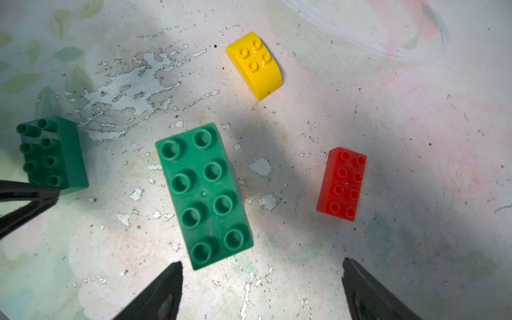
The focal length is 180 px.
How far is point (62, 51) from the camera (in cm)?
18.7
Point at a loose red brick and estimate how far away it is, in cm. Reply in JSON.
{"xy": [342, 183], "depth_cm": 17.8}
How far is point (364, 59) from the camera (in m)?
0.216
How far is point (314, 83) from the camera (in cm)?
20.7
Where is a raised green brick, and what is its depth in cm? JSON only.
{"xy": [204, 194], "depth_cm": 9.0}
